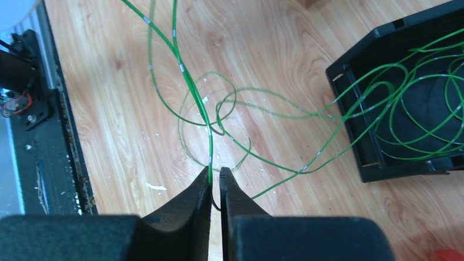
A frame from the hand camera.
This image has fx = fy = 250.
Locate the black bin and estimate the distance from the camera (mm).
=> [404, 170], 198 millimetres
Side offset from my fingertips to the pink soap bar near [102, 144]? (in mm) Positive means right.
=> Pink soap bar not visible.
